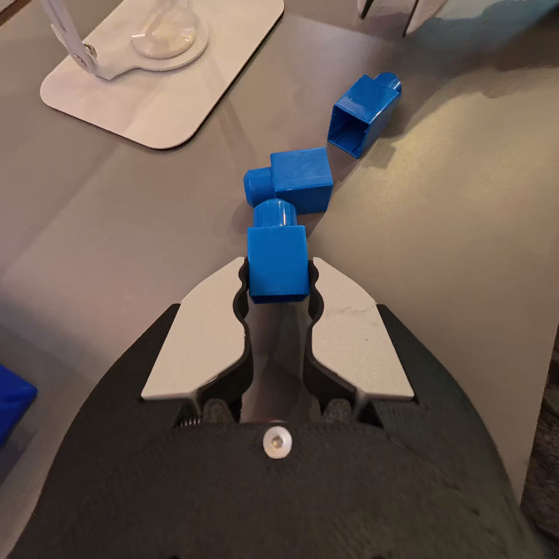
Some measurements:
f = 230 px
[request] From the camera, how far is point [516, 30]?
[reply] 225 mm
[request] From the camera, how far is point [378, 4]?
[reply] 243 mm
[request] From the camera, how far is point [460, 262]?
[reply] 165 mm
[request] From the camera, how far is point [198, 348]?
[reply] 74 mm
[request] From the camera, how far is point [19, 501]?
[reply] 135 mm
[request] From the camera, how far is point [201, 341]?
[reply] 77 mm
